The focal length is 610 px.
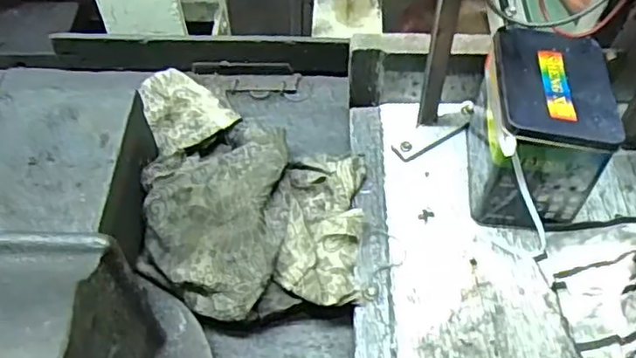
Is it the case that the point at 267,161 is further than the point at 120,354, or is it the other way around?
the point at 267,161

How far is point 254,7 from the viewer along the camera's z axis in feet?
8.273

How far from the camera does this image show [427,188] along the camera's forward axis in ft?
1.960

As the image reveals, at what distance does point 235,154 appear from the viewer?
57.8 cm

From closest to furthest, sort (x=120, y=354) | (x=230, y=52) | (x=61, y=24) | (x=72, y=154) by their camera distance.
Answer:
(x=120, y=354) < (x=72, y=154) < (x=230, y=52) < (x=61, y=24)

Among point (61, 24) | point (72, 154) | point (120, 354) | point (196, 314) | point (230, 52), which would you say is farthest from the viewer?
point (61, 24)

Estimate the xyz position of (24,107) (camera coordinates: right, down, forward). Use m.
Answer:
(-0.244, -0.059, 0.511)

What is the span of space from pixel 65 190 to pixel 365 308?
263 millimetres

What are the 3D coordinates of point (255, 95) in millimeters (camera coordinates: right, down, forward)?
(-73, -97, 713)

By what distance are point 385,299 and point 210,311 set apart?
0.152m

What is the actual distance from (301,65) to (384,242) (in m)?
0.253

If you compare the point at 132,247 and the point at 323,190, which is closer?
the point at 132,247

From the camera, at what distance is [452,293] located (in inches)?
21.02

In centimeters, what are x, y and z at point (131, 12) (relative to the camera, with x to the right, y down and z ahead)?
(-24.7, -22.1, 81.3)

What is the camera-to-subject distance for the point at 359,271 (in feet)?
1.814

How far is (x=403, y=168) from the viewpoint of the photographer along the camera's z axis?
2.005ft

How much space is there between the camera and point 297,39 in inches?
27.01

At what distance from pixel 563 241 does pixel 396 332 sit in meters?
0.179

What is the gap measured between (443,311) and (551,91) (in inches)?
8.01

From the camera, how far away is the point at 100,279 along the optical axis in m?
0.382

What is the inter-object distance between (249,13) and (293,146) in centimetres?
194.1

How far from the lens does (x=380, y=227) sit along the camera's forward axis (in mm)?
581
